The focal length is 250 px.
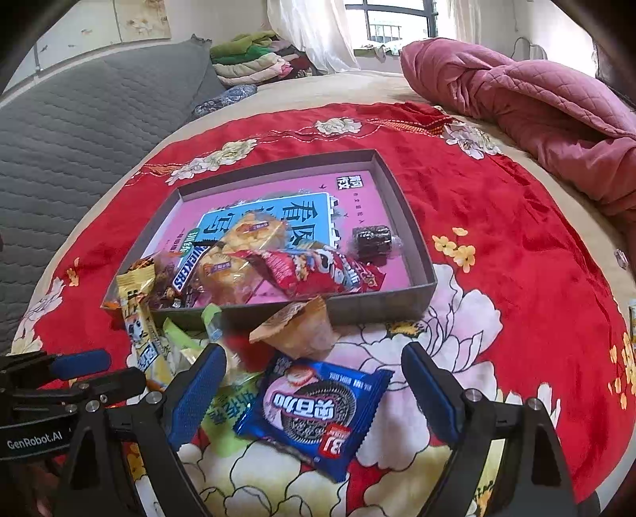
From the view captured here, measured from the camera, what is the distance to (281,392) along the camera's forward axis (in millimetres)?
124

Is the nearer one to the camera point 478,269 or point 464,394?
point 464,394

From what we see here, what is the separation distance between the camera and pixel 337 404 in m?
0.117

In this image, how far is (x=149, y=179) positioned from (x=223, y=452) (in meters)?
0.572

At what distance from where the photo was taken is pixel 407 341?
0.152 metres

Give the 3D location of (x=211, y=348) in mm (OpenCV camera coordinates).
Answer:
(-48, 33, 103)

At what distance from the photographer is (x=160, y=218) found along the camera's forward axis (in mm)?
284

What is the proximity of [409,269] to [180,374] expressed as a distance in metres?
0.168

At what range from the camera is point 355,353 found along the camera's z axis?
0.500ft

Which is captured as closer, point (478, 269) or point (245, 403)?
point (245, 403)

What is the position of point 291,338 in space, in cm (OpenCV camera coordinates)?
(-1.1, 2.8, 11.1)

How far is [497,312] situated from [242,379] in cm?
18.3

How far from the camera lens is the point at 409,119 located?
391 millimetres

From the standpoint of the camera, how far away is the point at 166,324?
0.133 meters

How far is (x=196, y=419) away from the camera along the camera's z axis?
0.246ft

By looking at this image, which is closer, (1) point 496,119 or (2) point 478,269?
(2) point 478,269

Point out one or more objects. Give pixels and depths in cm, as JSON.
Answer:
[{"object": "blue cookie packet", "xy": [314, 406], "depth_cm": 11.8}, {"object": "tan wrapper", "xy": [298, 326], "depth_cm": 10.9}, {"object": "shallow grey box", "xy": [413, 234], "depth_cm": 18.1}, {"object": "red floral blanket", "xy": [497, 206], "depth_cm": 21.9}]

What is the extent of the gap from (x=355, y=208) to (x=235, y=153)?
309 mm
